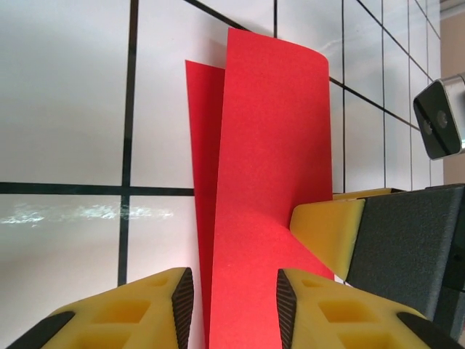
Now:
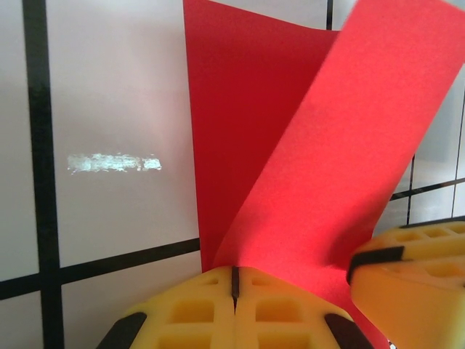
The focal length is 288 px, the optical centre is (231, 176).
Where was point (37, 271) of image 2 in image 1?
[120, 184]
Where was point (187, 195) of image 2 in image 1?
[193, 162]
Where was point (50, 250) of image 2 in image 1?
[127, 175]
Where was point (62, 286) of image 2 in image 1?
[130, 196]
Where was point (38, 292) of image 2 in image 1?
[120, 196]
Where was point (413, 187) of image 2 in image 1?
[347, 191]
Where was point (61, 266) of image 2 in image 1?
[130, 185]
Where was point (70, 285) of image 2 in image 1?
[133, 196]
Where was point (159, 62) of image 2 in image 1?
[182, 90]
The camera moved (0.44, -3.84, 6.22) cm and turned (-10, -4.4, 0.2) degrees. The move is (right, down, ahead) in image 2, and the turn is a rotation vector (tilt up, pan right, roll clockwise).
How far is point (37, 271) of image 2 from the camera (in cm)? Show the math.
In image 1: (120, 184)
Lens distortion: small
Without the rotation = (120, 184) rotated by (10, 4.4, -0.2) degrees = (144, 134)
Parallax in y = 134 - 271 = -137 px
Pixels from centre = 134 - 176 = -42 px
Depth = (focal length * move down - pixels from centre * move ahead) / parallax = (288 * (-3.84) - (-42) * 6.22) / (-137) = (-1105.92 - (-261.24)) / (-137) = -844.68 / (-137) = 6.2 cm
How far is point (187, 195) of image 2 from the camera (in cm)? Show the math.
In image 1: (193, 162)
Lens distortion: small
Without the rotation = (193, 162) rotated by (10, 4.4, -0.2) degrees = (215, 111)
Parallax in y = 111 - 195 = -84 px
Pixels from centre = 111 - 176 = -65 px
Depth = (focal length * move down - pixels from centre * move ahead) / parallax = (288 * (-3.84) - (-65) * 6.22) / (-84) = (-1105.92 - (-404.3)) / (-84) = -701.62 / (-84) = 8.4 cm
